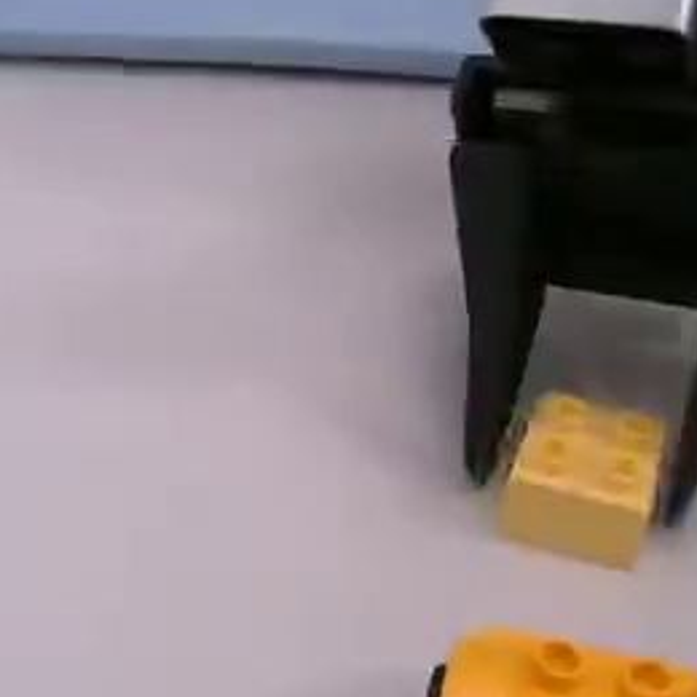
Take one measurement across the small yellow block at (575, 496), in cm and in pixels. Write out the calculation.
Physical size: about 3.6 cm
Edge pixels: (562, 552), (597, 406)
Size in pixels = sqrt((597 - 562)^2 + (552 - 406)^2) = 150 px
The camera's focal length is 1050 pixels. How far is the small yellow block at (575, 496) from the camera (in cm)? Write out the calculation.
Depth = focal length * physical size / size in pixels = 1050 * 3.6 / 150 = 25.2 cm
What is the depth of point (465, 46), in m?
0.492
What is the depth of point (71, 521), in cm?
24.6
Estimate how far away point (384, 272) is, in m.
0.341
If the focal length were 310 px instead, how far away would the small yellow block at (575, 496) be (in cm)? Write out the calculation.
Depth = focal length * physical size / size in pixels = 310 * 3.6 / 150 = 7.4 cm
